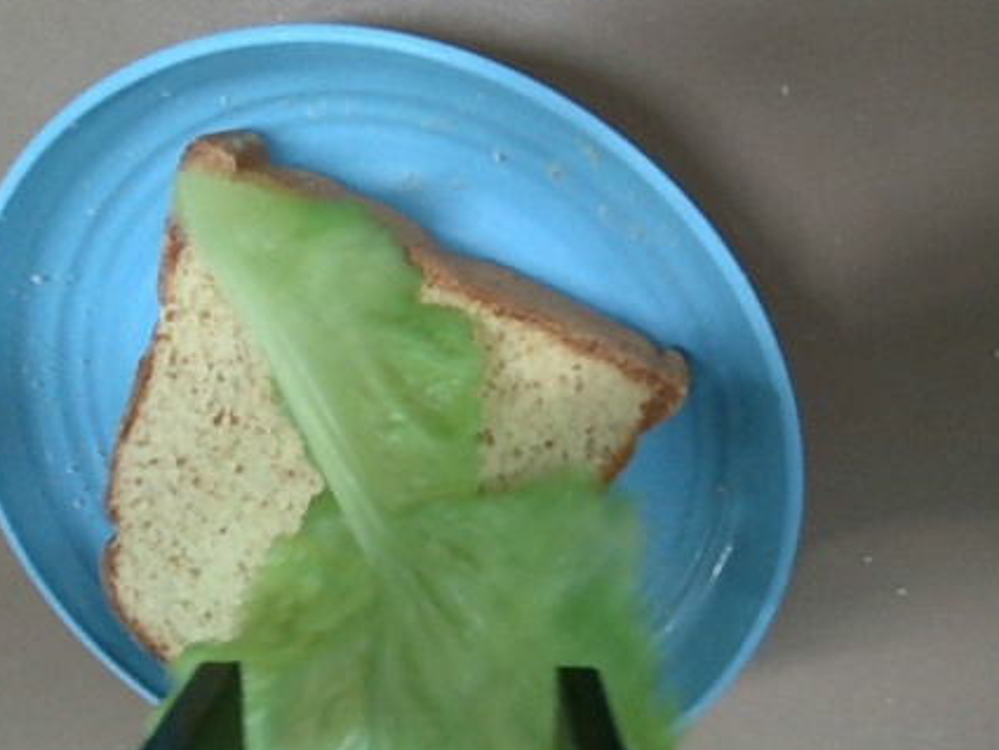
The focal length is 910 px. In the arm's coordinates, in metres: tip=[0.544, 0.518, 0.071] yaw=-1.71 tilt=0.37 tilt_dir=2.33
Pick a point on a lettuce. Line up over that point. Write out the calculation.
Lettuce: at (414, 624)
Going straight down, the gripper lands at: (404, 713)
Gap right in the image ~ 0.001 m
Gap up in the image ~ 0.014 m
Image right, in the arm's axes = (cos(yaw), sin(yaw)) = (cos(-1.71), sin(-1.71)) = (-0.139, -0.990)
Image up, in the arm's axes = (-sin(yaw), cos(yaw)) = (0.990, -0.139)
Move = gap right * image right + gap up * image up = 0.001 * (-0.139, -0.990) + 0.014 * (0.990, -0.139) = (0.014, -0.003) m
Goal = tip + move = (0.544, 0.518) + (0.014, -0.003) = (0.558, 0.515) m
Length of the move = sqrt(0.014**2 + (-0.003)**2) = 0.014 m
Already lined up (within 0.02 m)? 0.014 < 0.02, so yes
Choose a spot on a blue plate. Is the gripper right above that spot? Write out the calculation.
Blue plate: at (534, 189)
Going straight down, the gripper lands at: (404, 713)
Gap right in the image ~ 0.013 m
Gap up in the image ~ 0.084 m
Image right, in the arm's axes = (cos(yaw), sin(yaw)) = (cos(-1.71), sin(-1.71)) = (-0.139, -0.990)
Image up, in the arm's axes = (-sin(yaw), cos(yaw)) = (0.990, -0.139)
Move = gap right * image right + gap up * image up = 0.013 * (-0.139, -0.990) + 0.084 * (0.990, -0.139) = (0.081, -0.025) m
Goal = tip + move = (0.544, 0.518) + (0.081, -0.025) = (0.625, 0.493) m
Length of the move = sqrt(0.081**2 + (-0.025)**2) = 0.085 m
Lined up (within 0.02 m)? 0.085 >= 0.02, so no
